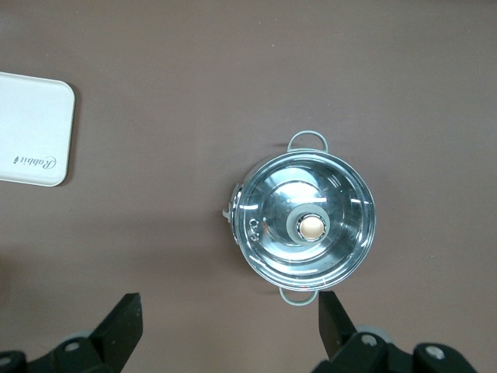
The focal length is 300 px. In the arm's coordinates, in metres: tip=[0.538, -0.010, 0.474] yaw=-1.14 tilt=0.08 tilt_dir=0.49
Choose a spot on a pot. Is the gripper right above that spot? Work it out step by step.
Pot: pixel (304, 225)
Going straight down, the gripper lands at: (243, 214)
Gap right in the image ≈ 0.095 m
Gap up in the image ≈ -0.012 m
Image right, in the arm's axes = (cos(yaw), sin(yaw)) = (cos(-1.14), sin(-1.14)) = (0.418, -0.909)
Image up, in the arm's axes = (-sin(yaw), cos(yaw)) = (0.909, 0.418)
Move = gap right * image right + gap up * image up = 0.095 * (0.418, -0.909) + (-0.012) * (0.909, 0.418) = (0.029, -0.091) m
New position = tip + move = (0.538, -0.010) + (0.029, -0.091) = (0.567, -0.101) m
Length of the move = sqrt(0.029^2 + (-0.091)^2) = 0.096 m
Lined up (within 0.02 m)? 0.096 >= 0.02, so no
